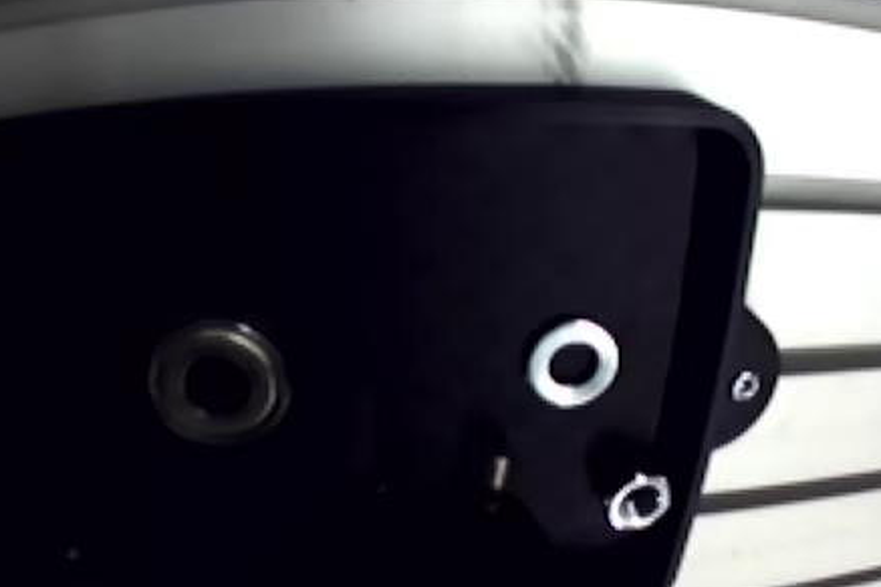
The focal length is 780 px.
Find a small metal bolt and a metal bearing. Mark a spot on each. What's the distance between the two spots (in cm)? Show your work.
Small metal bolt: at (746, 384), depth ≈ 18.8 cm
Metal bearing: at (224, 339), depth ≈ 17.4 cm
Difference across the image ≈ 13.3 cm
Depth difference = 18.8 - 17.4 = 1.4 cm
Straight-line distance = √(difference across the image² + depth difference²) = √(13.3² + 1.4²) = 13.4 cm
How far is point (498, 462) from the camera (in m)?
0.194
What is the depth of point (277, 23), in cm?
15.4
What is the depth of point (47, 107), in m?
0.159
